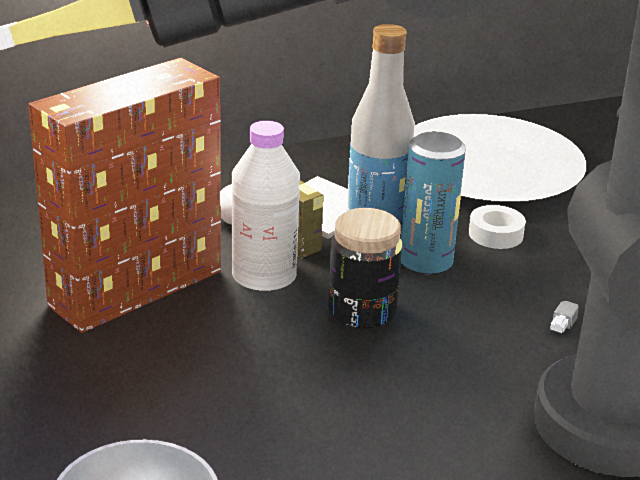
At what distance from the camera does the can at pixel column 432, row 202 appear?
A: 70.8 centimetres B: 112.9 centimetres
B
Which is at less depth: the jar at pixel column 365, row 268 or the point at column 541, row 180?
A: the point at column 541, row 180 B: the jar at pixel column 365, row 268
B
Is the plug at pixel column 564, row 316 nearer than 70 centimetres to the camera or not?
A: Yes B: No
B
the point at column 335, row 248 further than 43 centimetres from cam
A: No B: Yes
B
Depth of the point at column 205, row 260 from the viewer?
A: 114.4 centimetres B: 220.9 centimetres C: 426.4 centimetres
A
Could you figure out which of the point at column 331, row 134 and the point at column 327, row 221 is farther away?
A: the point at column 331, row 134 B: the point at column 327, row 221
A
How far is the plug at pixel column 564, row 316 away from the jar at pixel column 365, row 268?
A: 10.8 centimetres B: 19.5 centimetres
B
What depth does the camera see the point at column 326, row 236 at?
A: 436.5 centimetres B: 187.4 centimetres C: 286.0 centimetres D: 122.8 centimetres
D
